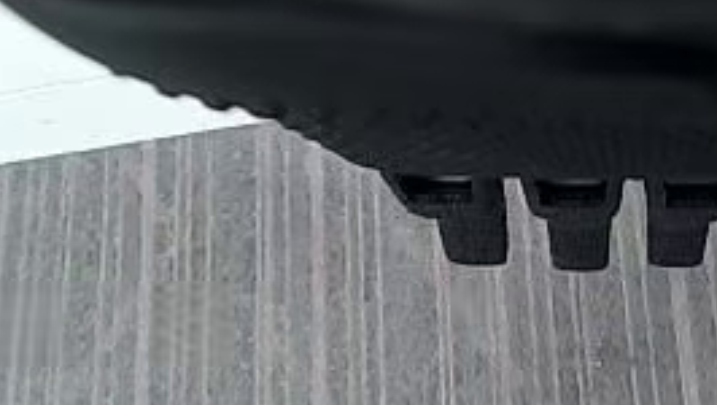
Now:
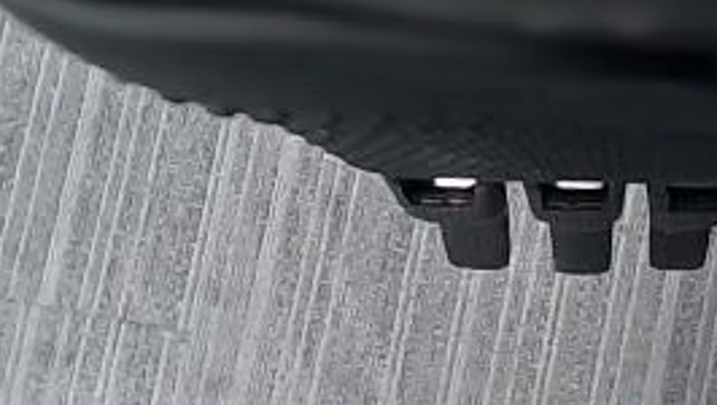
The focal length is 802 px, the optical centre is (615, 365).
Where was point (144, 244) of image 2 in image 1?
out of view
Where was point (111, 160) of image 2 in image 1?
out of view
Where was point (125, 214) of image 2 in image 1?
out of view
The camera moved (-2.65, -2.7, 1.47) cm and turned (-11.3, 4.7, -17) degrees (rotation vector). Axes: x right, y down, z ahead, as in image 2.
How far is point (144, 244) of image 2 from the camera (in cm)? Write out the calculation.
In image 1: out of view, so can't triangulate
Depth ≈ 61.8 cm
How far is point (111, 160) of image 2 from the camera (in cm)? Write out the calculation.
In image 1: out of view, so can't triangulate
Depth ≈ 62.2 cm
